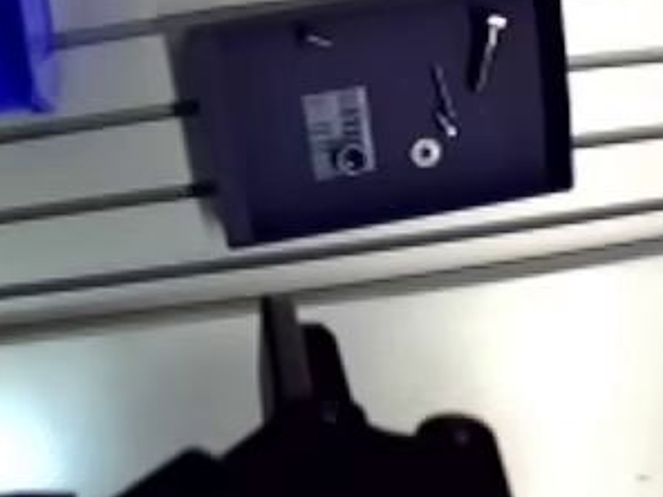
point (256, 59) camera depth = 18.5 inches
depth of point (545, 213) = 21.3 inches
depth to point (502, 25) = 18.4 inches
estimated 3D distance, point (256, 59) to point (303, 142) = 2.2 inches
distance camera to point (303, 142) = 19.4 inches
point (254, 424) depth from viewpoint = 22.1 inches
point (630, 101) depth = 20.4 inches
